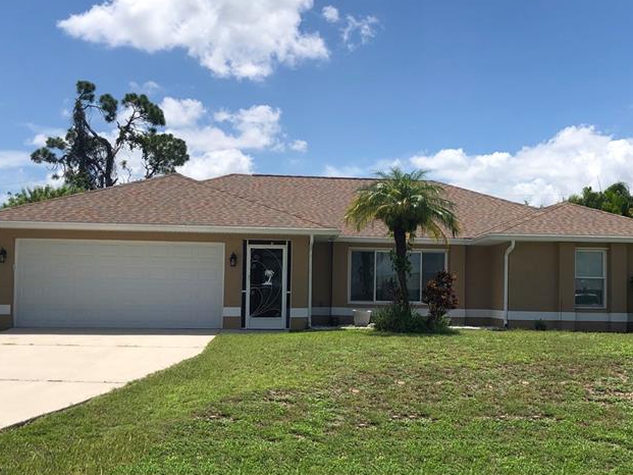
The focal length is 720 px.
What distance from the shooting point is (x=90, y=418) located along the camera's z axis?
8.71m

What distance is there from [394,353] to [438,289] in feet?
16.8

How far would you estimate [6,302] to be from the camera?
18.3 metres

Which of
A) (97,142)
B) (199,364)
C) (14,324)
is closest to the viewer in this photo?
(199,364)

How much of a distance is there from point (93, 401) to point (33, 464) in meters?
2.38

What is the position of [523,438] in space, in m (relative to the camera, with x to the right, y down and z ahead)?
(2.39, 2.33, 8.07)

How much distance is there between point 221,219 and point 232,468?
11.6 meters

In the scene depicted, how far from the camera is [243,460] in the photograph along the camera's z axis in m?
7.45

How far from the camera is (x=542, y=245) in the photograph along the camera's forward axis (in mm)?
19413

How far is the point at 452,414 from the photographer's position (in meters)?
8.86

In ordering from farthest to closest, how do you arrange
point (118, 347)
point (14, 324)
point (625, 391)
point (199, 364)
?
point (14, 324), point (118, 347), point (199, 364), point (625, 391)

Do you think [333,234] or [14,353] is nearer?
[14,353]

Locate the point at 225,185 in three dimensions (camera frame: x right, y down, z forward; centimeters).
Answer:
(-299, -173, 2448)

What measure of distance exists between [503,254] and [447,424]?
1210 cm

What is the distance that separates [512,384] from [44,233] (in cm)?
1301

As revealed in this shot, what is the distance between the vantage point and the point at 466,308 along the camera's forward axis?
20830 mm

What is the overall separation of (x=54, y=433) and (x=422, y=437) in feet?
13.4

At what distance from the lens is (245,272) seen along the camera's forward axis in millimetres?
18493

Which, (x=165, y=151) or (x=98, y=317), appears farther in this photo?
(x=165, y=151)

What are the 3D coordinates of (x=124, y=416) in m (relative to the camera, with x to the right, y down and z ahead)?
(-2.30, 2.16, 8.81)

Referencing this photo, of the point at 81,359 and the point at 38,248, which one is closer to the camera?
the point at 81,359

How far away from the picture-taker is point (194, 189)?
823 inches

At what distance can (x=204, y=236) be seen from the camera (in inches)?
726
